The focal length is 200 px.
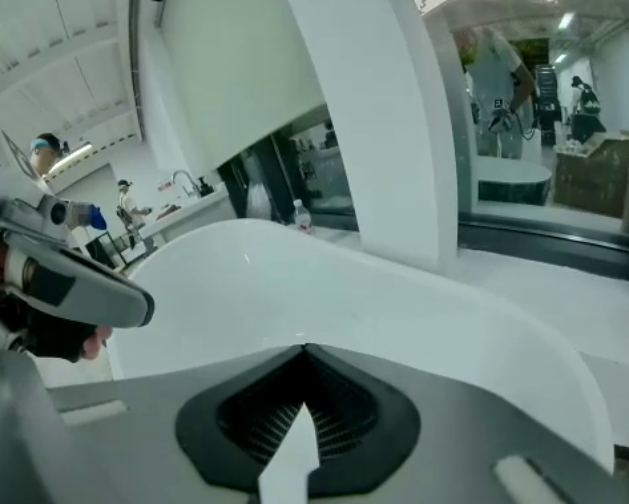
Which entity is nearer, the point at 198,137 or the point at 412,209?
the point at 412,209

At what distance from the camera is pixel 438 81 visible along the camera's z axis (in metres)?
0.256

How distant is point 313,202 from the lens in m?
1.310

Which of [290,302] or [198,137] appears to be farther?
[198,137]

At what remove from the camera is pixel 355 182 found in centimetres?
44.4

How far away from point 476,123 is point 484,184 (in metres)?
0.200

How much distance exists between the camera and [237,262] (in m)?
0.884

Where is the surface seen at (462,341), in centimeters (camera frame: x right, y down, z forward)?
(31.9, 19.3, 35.9)

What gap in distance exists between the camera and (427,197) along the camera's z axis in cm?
34.0

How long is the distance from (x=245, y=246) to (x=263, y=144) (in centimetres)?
65.8

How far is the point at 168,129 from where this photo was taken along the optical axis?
1.439 meters

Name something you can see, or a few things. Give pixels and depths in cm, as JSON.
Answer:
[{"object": "white column", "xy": [335, 83], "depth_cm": 32.9}]

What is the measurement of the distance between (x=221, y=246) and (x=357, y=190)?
699 millimetres

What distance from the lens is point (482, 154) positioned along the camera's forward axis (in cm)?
49.5

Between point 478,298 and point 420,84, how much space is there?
0.385 metres

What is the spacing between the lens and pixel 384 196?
0.408 meters

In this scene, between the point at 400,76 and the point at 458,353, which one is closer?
the point at 400,76

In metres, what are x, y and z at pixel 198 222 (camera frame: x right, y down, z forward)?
(-0.654, -0.165, 1.030)
